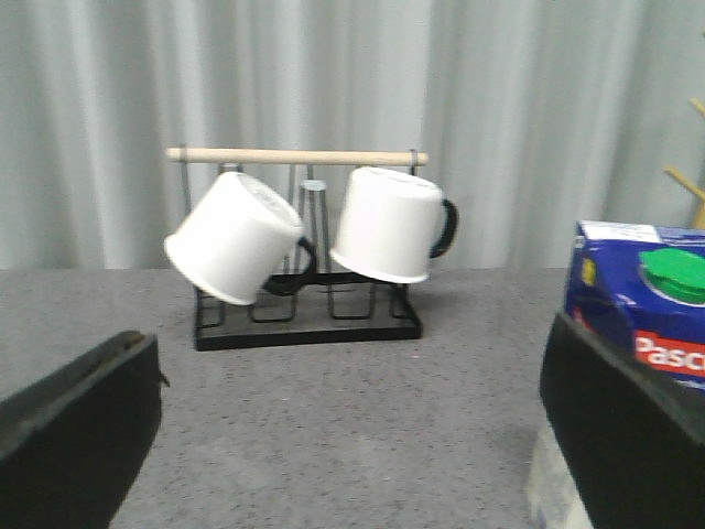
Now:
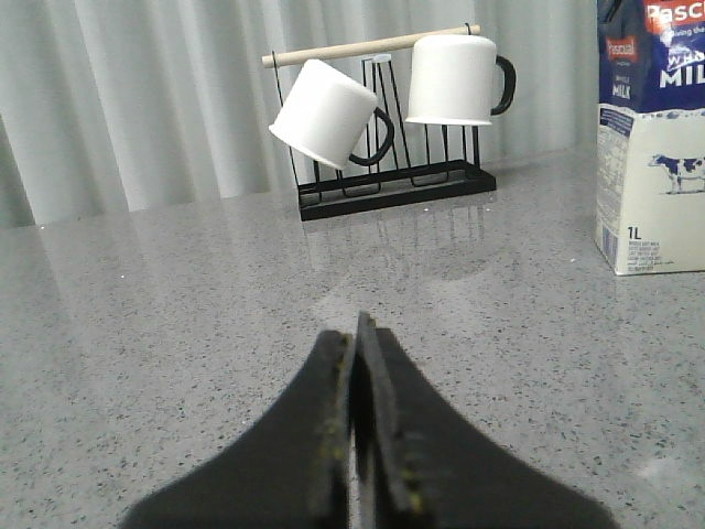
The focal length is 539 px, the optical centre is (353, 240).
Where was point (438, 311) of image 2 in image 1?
out of view
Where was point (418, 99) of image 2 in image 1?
[347, 238]
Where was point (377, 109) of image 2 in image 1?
[301, 239]
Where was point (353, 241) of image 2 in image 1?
[245, 415]
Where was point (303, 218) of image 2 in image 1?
[198, 347]
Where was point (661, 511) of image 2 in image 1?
out of view
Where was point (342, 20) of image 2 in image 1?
[278, 95]
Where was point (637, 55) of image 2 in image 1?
hidden
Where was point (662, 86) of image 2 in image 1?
hidden
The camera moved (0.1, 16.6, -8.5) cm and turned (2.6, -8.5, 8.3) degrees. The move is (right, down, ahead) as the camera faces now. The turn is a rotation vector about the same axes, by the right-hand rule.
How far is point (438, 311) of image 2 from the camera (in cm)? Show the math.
Match in image 1: out of view, so can't triangulate
Depth by eye ≈ 36.1 cm
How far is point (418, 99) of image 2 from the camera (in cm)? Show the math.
Match in image 1: (347, 238)
Lens distortion: small
Corrected for the turn = (347, 238) rotated by (-2.6, 8.5, -8.3) degrees = (429, 258)
Shift in y = 258 - 99 = 159 px
Pixels from centre = 258 - 240 = 18 px
Depth = (focal length × move down - pixels from centre × move ahead) / shift = (539 × 16.6 - 18 × (-8.5)) / 159 = (8947.4 - (-153)) / 159 = 9100.4 / 159 = 57.2 cm
